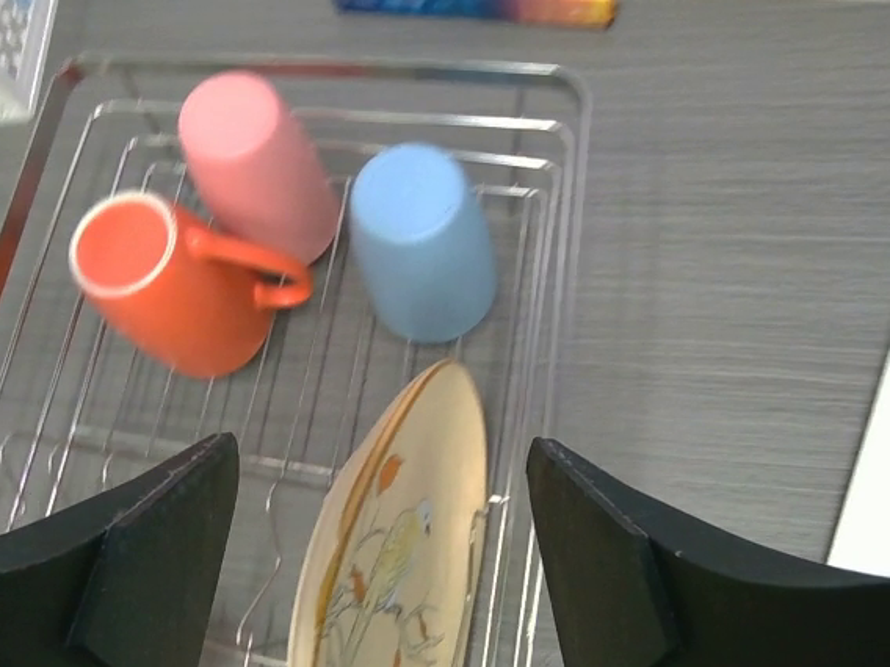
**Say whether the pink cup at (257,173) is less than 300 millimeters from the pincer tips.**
Yes.

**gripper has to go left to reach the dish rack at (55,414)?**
Yes.

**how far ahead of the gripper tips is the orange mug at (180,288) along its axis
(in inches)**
5.5 inches.

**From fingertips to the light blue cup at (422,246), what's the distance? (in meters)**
0.156 meters.

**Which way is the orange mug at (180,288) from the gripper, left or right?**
Left.

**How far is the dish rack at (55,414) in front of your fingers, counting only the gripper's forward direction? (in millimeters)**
169 millimeters.

